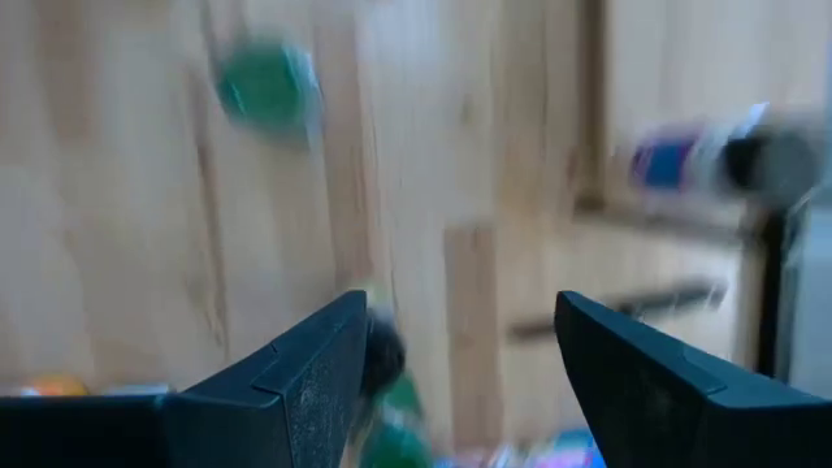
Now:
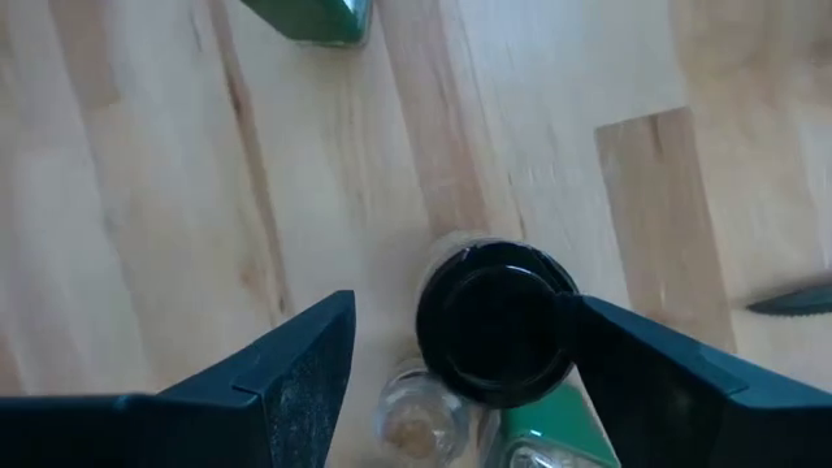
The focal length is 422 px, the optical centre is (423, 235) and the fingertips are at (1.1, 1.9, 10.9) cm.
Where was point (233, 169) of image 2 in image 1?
[191, 207]
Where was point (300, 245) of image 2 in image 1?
[240, 272]
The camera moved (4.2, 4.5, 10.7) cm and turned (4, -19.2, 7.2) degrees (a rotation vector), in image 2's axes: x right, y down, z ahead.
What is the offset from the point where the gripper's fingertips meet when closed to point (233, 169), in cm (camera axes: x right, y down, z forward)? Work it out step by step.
Match in image 1: (191, 207)
Lens distortion: small
With the camera's turn undone = (191, 207) rotated by (-4, 19.2, -7.2) degrees = (352, 256)
Disparity in x = 352 - 233 = 119 px
Pixels from centre = 352 - 423 = -71 px
Depth = (focal length * move right - pixels from centre * move ahead) / disparity = (422 * 4.2 - (-71) * 10.7) / 119 = (1772.4 - (-759.7)) / 119 = 2532.1 / 119 = 21.3 cm
Right of the camera = (x - centre x) * depth / focal length = (233 - 423) * 21.3 / 422 = -9.6 cm
Down from the camera = (y - centre y) * depth / focal length = (169 - 235) * 21.3 / 422 = -3.3 cm
From the fingertips = (right, down, depth) - fingertips = (-9.6, -3.3, 21.3) - (1.1, 1.9, 10.9) = (-10.7, -5.2, 10.4) cm
Between the fingers? no
